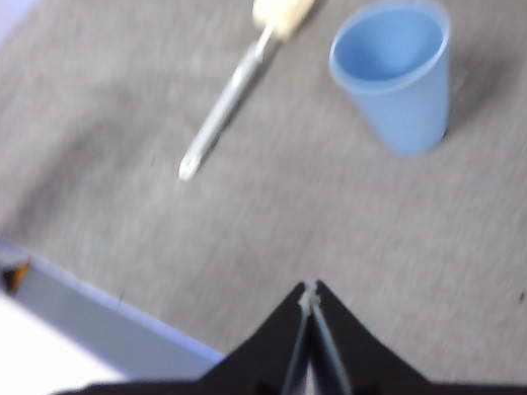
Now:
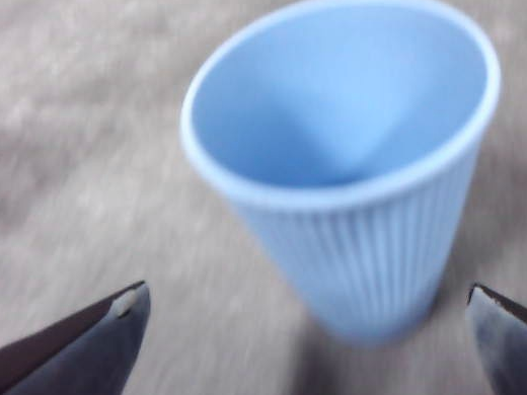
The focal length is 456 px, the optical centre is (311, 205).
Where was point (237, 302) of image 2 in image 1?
[347, 150]
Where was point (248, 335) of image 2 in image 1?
[355, 163]
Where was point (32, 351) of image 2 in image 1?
on the gripper
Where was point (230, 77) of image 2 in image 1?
[345, 45]
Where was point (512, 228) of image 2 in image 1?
[486, 98]
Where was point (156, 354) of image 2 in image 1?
[313, 176]
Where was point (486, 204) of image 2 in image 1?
[474, 87]
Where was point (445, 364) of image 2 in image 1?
[447, 163]
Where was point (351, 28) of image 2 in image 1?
[393, 14]
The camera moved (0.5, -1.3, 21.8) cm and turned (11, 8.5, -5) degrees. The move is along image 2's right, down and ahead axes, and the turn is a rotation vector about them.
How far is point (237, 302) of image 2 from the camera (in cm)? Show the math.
Match in image 1: (347, 150)
Lens distortion: small
With the camera's turn undone = (347, 150) rotated by (-11, -8.5, 5) degrees = (280, 238)
Shift in y = 238 − 302 = -64 px
Pixels from centre = 238 − 205 = 33 px
Depth = (focal length × move down − pixels from centre × move ahead) ÷ shift = (456 × (-1.3) − 33 × 21.8) ÷ (-64) = (-592.8 − 719.4) ÷ (-64) = -1312.2 ÷ (-64) = 20.5 cm
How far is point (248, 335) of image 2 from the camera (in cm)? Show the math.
Match in image 1: (355, 163)
Lens distortion: small
With the camera's turn undone = (355, 163) rotated by (-11, -8.5, 5) degrees = (287, 252)
Shift in y = 252 − 335 = -83 px
Pixels from centre = 252 − 205 = 47 px
Depth = (focal length × move down − pixels from centre × move ahead) ÷ shift = (456 × (-1.3) − 47 × 21.8) ÷ (-83) = (-592.8 − 1024.6) ÷ (-83) = -1617.4 ÷ (-83) = 19.5 cm
